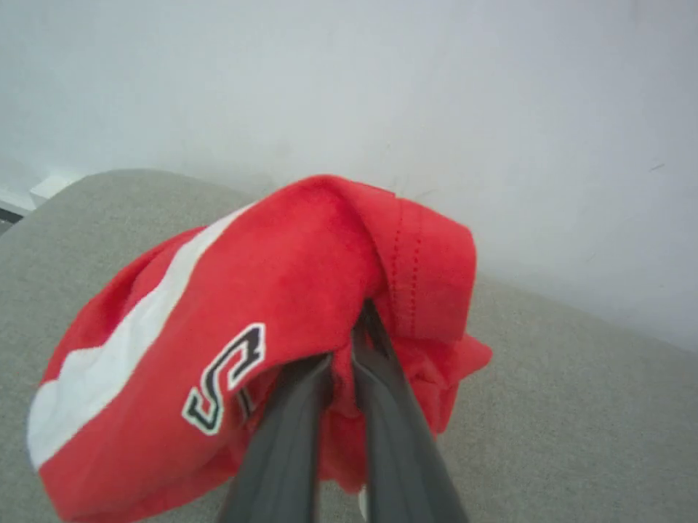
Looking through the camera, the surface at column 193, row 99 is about 17.5 in away.
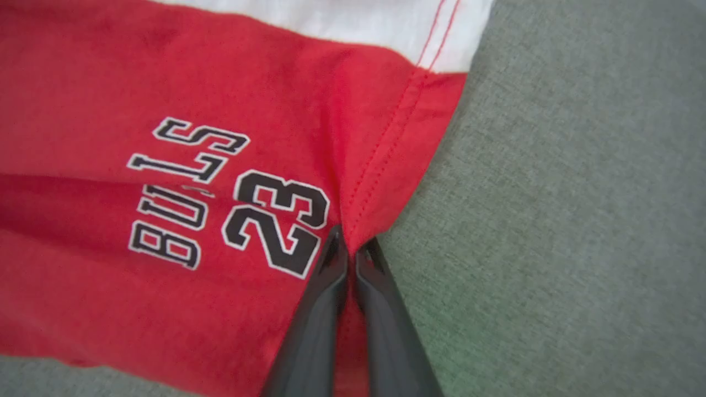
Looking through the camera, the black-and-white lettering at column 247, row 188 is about 3.9 in away.
